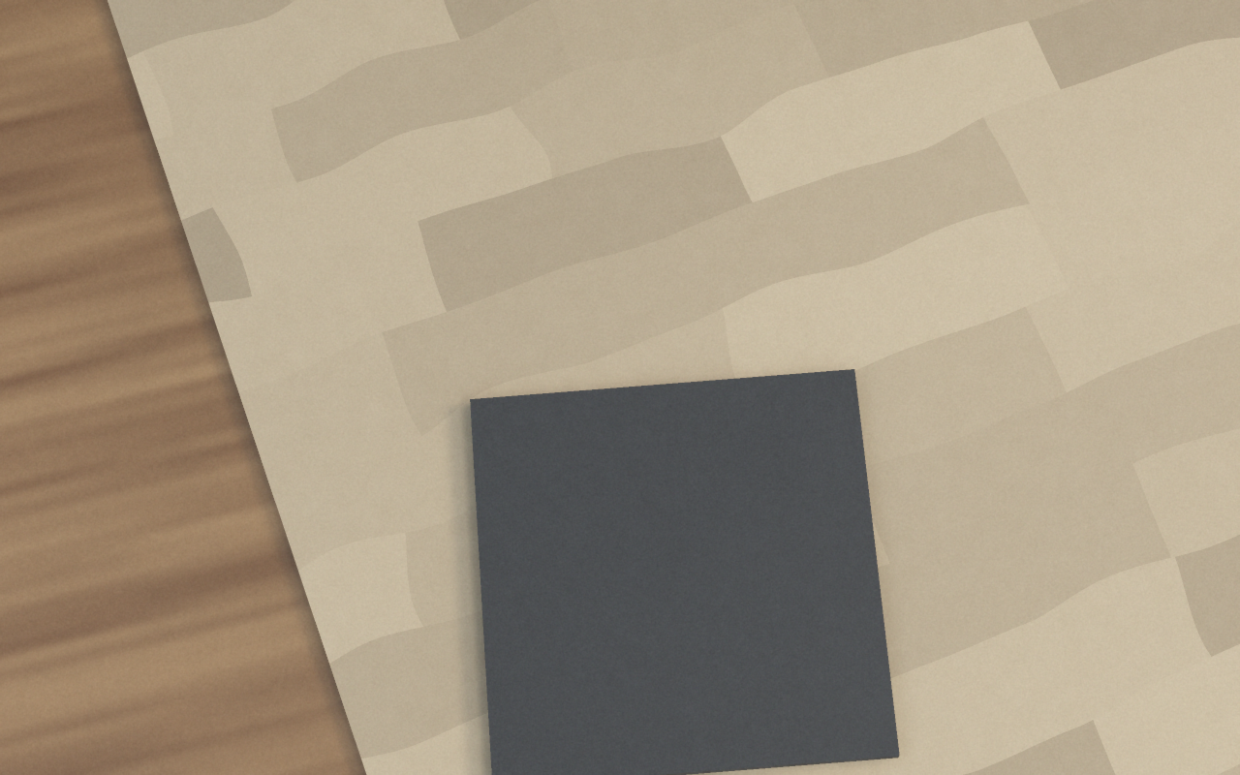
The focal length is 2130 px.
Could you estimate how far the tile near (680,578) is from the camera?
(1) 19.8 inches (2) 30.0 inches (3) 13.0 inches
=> (3)
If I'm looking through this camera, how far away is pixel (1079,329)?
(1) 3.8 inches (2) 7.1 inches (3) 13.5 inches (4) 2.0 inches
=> (3)
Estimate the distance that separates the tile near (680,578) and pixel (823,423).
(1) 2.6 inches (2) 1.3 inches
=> (2)
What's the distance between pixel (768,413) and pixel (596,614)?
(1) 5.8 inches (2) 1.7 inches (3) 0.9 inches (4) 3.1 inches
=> (2)
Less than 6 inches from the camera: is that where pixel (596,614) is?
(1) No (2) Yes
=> (1)
